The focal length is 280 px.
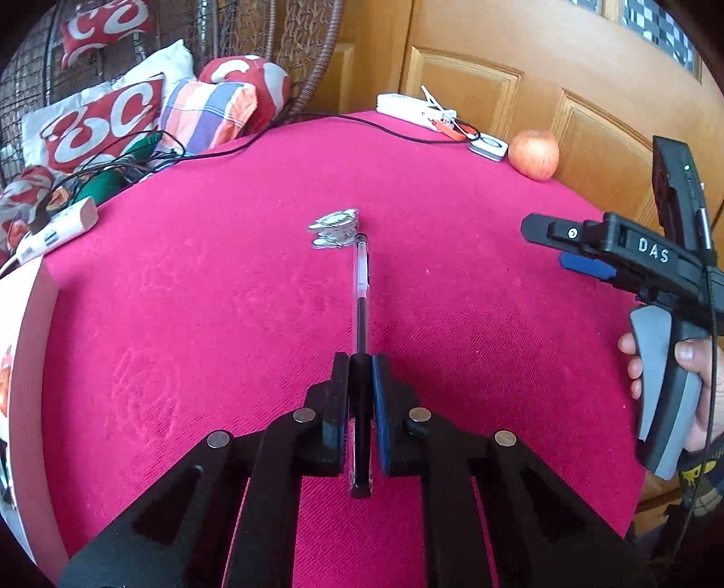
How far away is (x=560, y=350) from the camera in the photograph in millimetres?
156

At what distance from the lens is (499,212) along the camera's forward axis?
26.0 cm

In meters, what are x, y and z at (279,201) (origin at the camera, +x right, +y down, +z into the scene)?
(-0.070, -0.084, 0.233)

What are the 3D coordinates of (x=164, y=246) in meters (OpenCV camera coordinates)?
(-0.160, -0.041, 0.187)

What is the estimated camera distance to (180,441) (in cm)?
10.3

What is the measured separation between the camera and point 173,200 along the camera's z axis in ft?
0.756

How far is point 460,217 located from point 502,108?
343mm

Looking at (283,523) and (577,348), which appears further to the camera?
(577,348)

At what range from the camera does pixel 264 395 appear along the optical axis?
126 millimetres

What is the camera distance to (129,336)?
0.436 ft

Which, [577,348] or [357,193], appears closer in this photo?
[577,348]

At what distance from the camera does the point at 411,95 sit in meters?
0.481

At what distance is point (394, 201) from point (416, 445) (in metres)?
0.222

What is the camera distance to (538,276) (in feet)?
0.663

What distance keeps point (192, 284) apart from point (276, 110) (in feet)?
1.097

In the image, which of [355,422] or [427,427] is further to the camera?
[355,422]

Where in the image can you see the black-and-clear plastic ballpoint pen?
(361, 289)

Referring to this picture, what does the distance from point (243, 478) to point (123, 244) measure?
24.1 cm
